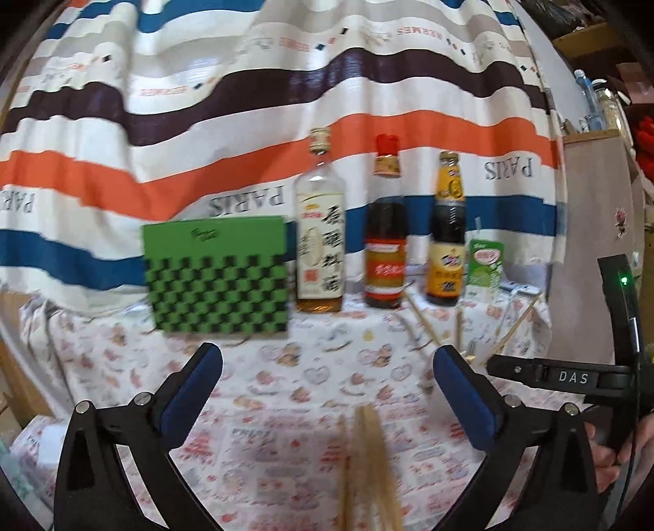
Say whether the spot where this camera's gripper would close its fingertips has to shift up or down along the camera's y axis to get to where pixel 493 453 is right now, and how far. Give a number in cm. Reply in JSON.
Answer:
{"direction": "down", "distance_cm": 1.9}

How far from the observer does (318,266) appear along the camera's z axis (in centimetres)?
32.4

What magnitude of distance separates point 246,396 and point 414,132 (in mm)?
467

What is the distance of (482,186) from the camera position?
1.242 feet

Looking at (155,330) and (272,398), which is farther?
(272,398)

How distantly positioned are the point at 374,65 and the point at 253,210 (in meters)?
0.322

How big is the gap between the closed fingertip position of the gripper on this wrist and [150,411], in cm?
9.3

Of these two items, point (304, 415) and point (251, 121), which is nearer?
point (251, 121)

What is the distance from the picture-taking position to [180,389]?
0.070 metres

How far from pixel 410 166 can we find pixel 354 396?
0.363m

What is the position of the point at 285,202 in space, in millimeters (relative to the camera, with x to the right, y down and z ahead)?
(-63, -111, 384)

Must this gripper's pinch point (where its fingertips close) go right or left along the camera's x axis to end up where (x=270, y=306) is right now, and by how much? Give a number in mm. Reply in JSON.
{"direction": "left", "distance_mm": 61}

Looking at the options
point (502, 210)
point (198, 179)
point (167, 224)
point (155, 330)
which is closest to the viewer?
point (167, 224)

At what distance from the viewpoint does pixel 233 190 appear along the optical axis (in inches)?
14.35

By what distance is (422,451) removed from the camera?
0.778 ft

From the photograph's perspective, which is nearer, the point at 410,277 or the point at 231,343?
the point at 231,343

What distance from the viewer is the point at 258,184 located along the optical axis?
1.245ft

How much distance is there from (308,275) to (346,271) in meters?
0.073

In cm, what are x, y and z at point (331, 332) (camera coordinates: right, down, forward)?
(0.8, 7.6, 31.5)

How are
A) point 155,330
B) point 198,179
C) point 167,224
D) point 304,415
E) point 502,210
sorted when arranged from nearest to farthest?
point 167,224 < point 155,330 < point 198,179 < point 304,415 < point 502,210

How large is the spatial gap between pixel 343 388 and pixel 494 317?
11.15 inches

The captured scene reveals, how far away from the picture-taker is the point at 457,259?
34.0 cm

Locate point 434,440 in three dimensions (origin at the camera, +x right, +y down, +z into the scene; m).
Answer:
(0.143, 0.220, 0.253)

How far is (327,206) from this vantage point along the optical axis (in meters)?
0.309

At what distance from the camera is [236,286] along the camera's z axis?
0.261 meters

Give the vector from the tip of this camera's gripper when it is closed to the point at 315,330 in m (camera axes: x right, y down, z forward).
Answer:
(-0.013, 0.037, 0.181)

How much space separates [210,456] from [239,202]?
0.372m
